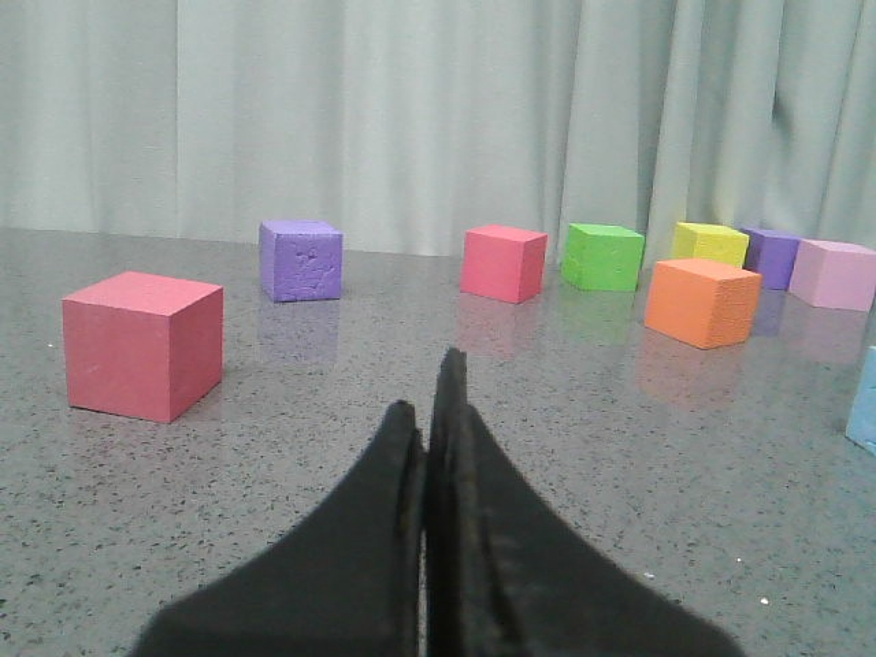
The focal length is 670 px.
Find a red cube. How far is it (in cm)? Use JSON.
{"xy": [141, 331], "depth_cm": 34.1}
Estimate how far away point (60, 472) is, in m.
0.304
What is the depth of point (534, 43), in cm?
74.0
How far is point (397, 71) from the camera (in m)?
0.735
